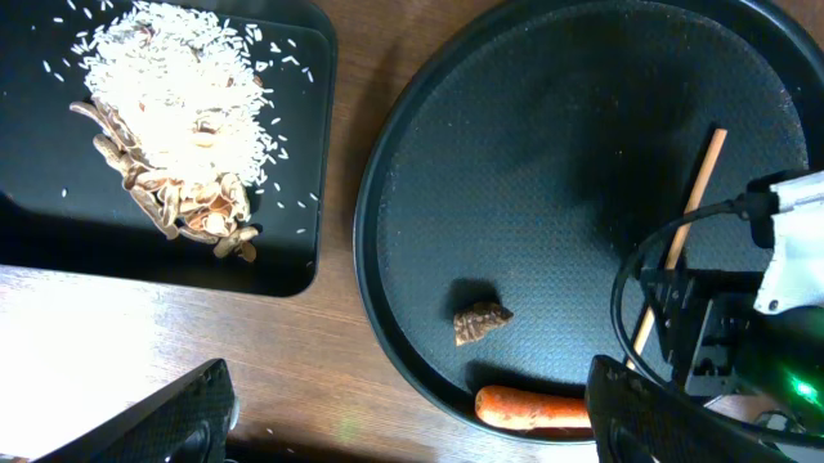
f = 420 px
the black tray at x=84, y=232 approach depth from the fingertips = 204 mm.
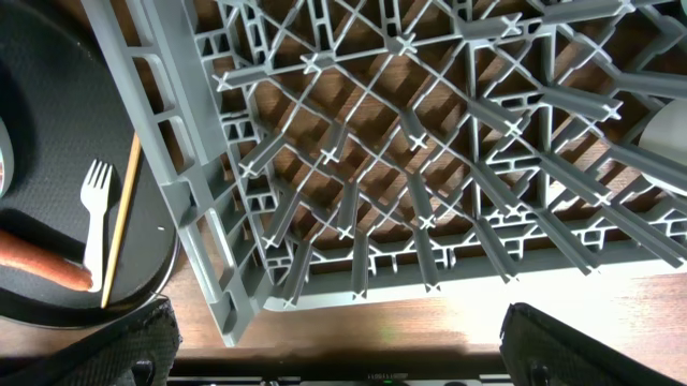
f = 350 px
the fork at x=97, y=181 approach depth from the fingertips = 229 mm.
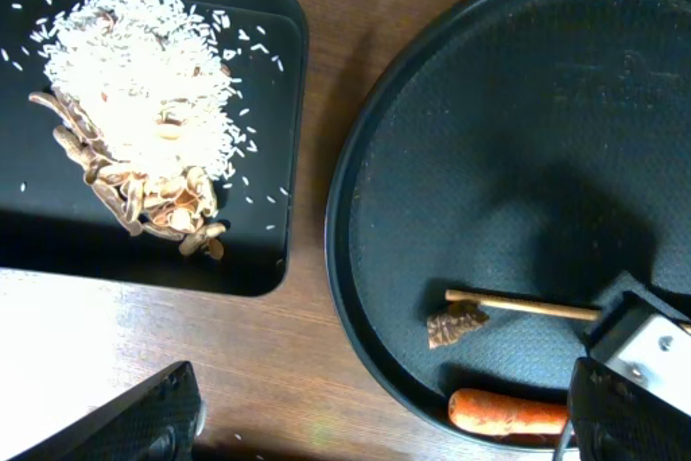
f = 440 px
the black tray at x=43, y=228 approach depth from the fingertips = 204 mm.
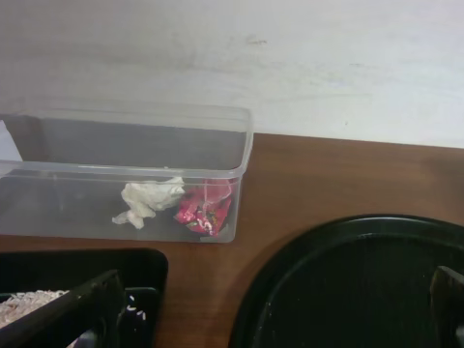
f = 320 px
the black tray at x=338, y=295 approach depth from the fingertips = 147 mm.
